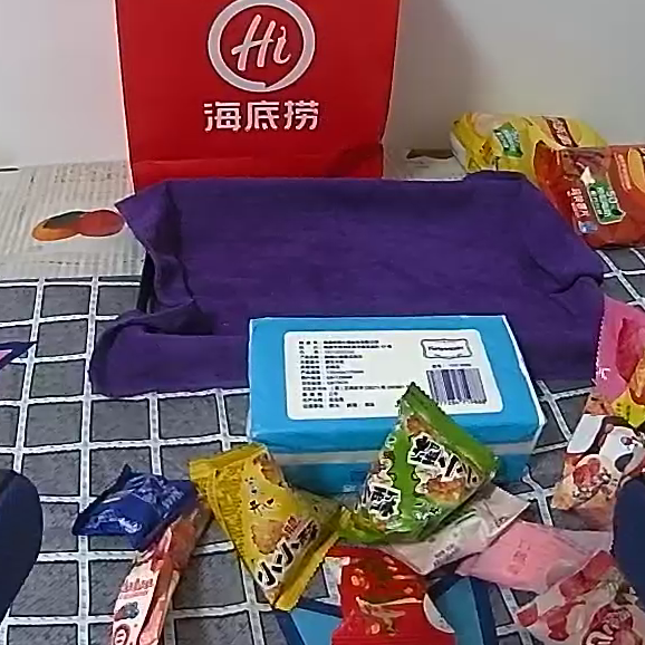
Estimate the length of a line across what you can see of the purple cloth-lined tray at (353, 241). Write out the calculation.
Real span: about 34.1 cm
Edges: (137, 289), (603, 276)
Span in the image = sqrt((603 - 137)^2 + (289 - 276)^2) = 466 px
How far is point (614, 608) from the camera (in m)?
0.285
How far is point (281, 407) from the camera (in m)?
0.344
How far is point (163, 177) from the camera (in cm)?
57.7
